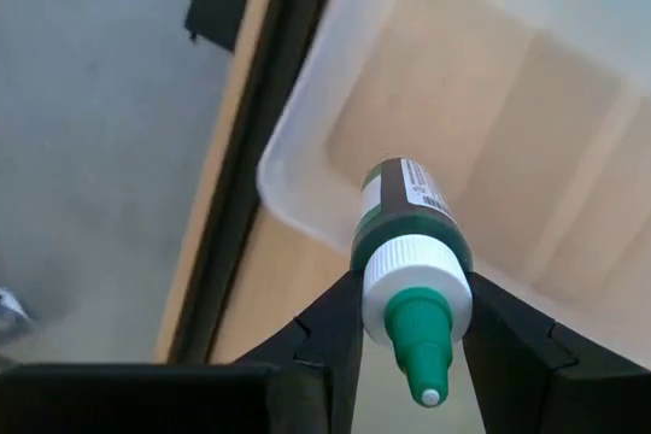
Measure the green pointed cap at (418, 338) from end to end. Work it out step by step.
Physical span ~ 2.3 cm
Opposite edges: (418, 287), (418, 403)
Apparent span = 403 - 287 = 116 px
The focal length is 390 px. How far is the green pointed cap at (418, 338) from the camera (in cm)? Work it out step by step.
Depth = focal length * physical span / apparent span = 390 * 2.3 / 116 = 7.7 cm
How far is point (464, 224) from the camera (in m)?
0.209
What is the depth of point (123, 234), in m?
1.205
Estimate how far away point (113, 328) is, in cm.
130.8
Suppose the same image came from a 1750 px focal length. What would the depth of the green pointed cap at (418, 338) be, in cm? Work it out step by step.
Depth = focal length * physical span / apparent span = 1750 * 2.3 / 116 = 34.7 cm
